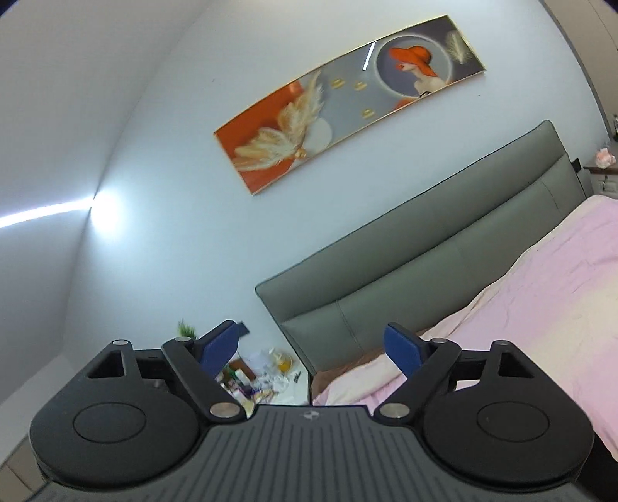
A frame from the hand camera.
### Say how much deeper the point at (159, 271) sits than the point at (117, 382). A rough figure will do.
about 5 feet

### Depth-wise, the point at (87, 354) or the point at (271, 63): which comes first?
the point at (271, 63)

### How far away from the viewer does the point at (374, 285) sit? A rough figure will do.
about 4 feet

